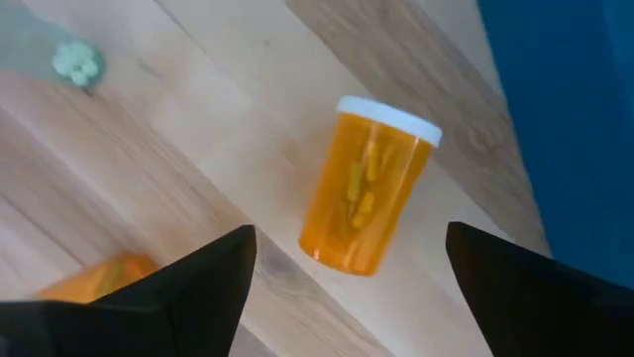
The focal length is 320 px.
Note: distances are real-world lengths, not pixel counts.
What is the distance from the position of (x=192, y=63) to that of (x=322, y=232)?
0.337 ft

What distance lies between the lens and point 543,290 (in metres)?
0.065

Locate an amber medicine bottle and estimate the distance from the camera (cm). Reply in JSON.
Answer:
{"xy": [369, 185], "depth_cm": 12.7}

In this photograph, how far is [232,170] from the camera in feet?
0.528

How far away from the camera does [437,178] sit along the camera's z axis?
0.165 m

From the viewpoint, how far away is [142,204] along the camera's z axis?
0.161m

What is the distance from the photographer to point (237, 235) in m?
0.096

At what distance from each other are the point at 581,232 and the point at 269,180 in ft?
0.484

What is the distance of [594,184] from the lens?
12.7cm

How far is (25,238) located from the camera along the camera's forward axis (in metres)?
0.160

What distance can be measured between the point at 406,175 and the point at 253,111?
8.1 centimetres

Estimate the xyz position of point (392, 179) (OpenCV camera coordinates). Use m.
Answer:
(0.029, -0.001, 0.127)

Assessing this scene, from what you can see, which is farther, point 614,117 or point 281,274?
point 281,274

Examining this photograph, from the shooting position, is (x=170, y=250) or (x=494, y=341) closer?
(x=494, y=341)

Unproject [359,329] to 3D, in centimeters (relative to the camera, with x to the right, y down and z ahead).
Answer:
(2.1, 7.9, 17.1)

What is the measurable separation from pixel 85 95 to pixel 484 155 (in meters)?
0.202

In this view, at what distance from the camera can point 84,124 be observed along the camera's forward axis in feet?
0.514

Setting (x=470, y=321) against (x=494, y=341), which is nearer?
(x=494, y=341)
